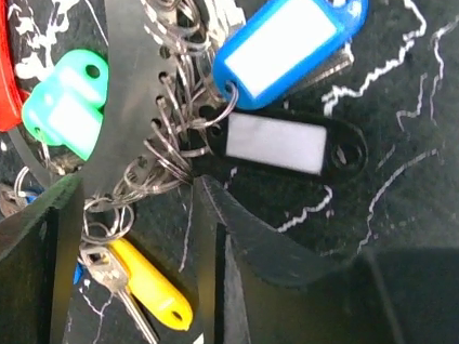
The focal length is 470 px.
To get the small blue tag near <310, 18> sliding toward the yellow-tagged key near <151, 287>, which side of it do I hit, right or left, camera view?
Answer: right
Compared with the yellow-tagged key near <151, 287>, does the small blue tag near <310, 18> have more room between it and the photo's top edge?
Answer: no
In a re-render with exponential distance fog, which would show weaker contrast, the small blue tag near <310, 18> or the yellow-tagged key near <151, 287>?
Answer: the yellow-tagged key
From the camera's view, which side of the small blue tag near <310, 18> should I push, left or right, to slide it away from the yellow-tagged key near <151, 287>?
Answer: left
